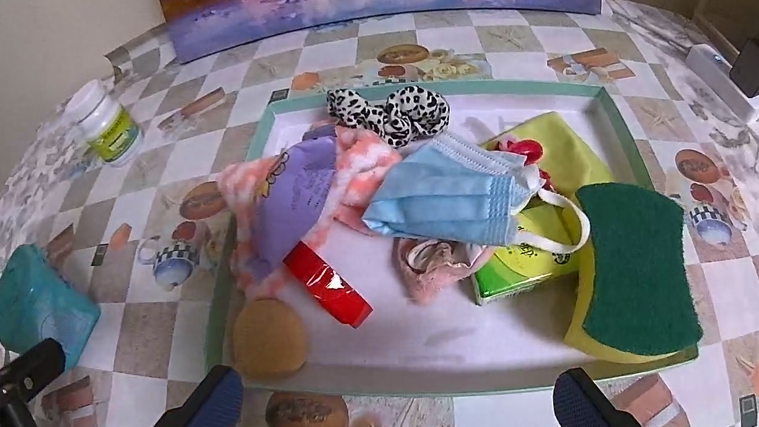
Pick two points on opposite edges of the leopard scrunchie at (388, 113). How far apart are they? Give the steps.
Actual size ≈ 8.2 cm
Edge pixels: (335, 121), (449, 113)
Apparent size = √((449 - 335)² + (121 - 113)²) = 114 px
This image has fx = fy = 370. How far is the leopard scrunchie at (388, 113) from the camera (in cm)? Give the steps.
Distance from the camera = focal length × actual size / apparent size = 370 × 8.2 / 114 = 26.6 cm
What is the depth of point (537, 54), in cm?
32.5
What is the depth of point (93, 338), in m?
0.25
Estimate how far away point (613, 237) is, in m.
0.17
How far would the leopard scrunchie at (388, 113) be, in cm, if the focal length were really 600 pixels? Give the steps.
Distance from the camera = focal length × actual size / apparent size = 600 × 8.2 / 114 = 43.2 cm
